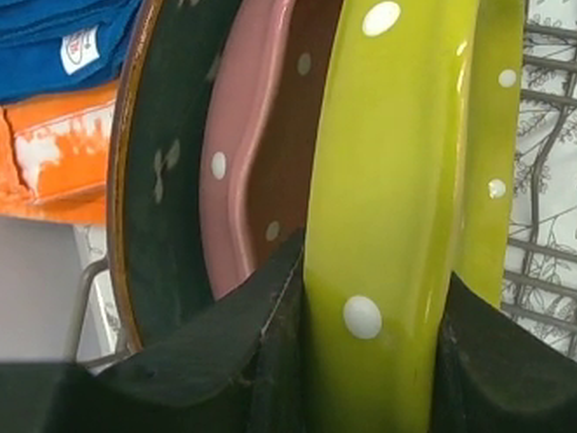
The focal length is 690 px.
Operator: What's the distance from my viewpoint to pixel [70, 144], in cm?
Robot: approximately 36.9 cm
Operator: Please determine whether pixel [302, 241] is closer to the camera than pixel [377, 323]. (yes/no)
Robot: no
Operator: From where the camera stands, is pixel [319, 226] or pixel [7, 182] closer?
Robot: pixel [319, 226]
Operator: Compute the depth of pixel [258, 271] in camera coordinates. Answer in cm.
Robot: approximately 11.8 cm
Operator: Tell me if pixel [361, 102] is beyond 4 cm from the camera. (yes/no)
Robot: yes
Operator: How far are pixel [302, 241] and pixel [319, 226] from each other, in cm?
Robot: approximately 2.6 cm
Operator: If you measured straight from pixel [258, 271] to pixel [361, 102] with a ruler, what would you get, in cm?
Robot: approximately 3.4 cm
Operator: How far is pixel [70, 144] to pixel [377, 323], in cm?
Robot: approximately 29.9 cm
